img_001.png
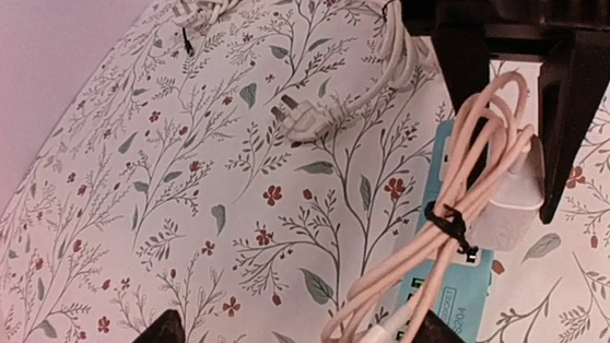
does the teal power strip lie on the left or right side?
right
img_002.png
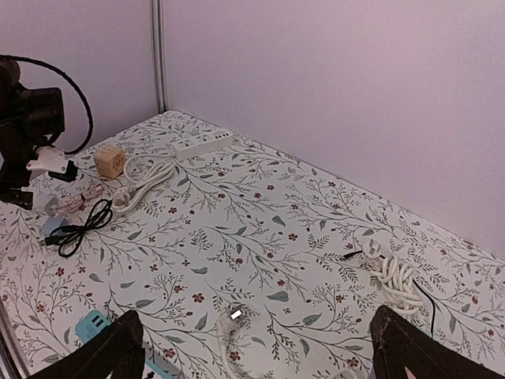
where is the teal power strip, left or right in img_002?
left
